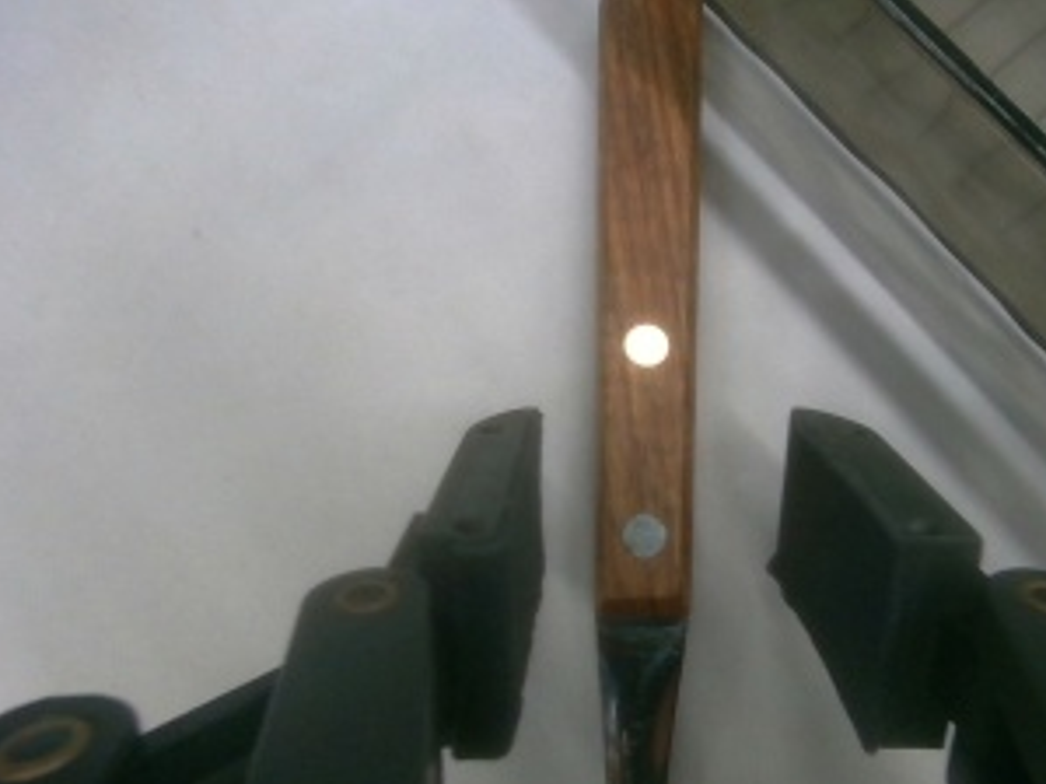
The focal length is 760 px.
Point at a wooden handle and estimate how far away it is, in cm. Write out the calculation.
Pixel: (641, 477)
Endpoints: (599, 306), (694, 308)
Apparent span = sqrt((694 - 599)^2 + (308 - 306)^2) = 95 px
Real span ≈ 1.4 cm
Depth = focal length * real span / apparent span = 760 * 1.4 / 95 = 11.2 cm
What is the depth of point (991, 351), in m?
0.118
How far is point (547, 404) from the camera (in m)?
0.120
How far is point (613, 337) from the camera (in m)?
0.109
